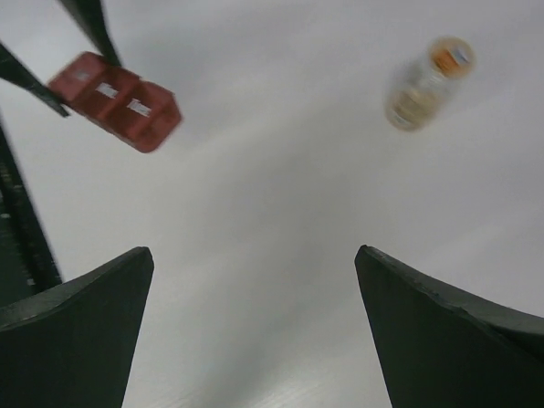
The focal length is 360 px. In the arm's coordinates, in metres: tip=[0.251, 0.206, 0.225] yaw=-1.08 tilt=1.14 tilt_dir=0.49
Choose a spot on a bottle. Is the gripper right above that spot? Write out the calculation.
Bottle: pixel (414, 102)
Going straight down, the gripper lands at: (257, 283)
Gap right in the image ≈ 0.148 m
Gap up in the image ≈ 0.162 m
Image right, in the arm's axes = (cos(yaw), sin(yaw)) = (cos(-1.08), sin(-1.08)) = (0.471, -0.882)
Image up, in the arm's axes = (-sin(yaw), cos(yaw)) = (0.882, 0.471)
Move = gap right × image right + gap up × image up = 0.148 × (0.471, -0.882) + 0.162 × (0.882, 0.471) = (0.213, -0.054) m
Goal = tip + move = (0.251, 0.206) + (0.213, -0.054) = (0.464, 0.152) m
Length of the move = √(0.213² + (-0.054)²) = 0.220 m
Lined up (within 0.02 m)? 0.220 ≥ 0.02, so no
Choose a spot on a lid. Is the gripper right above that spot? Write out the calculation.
Lid: pixel (451, 56)
Going straight down, the gripper lands at: (257, 283)
Gap right in the image ≈ 0.162 m
Gap up in the image ≈ 0.178 m
Image right, in the arm's axes = (cos(yaw), sin(yaw)) = (cos(-1.08), sin(-1.08)) = (0.471, -0.882)
Image up, in the arm's axes = (-sin(yaw), cos(yaw)) = (0.882, 0.471)
Move = gap right × image right + gap up × image up = 0.162 × (0.471, -0.882) + 0.178 × (0.882, 0.471) = (0.233, -0.059) m
Goal = tip + move = (0.251, 0.206) + (0.233, -0.059) = (0.484, 0.147) m
Length of the move = √(0.233² + (-0.059)²) = 0.240 m
Lined up (within 0.02 m)? 0.240 ≥ 0.02, so no
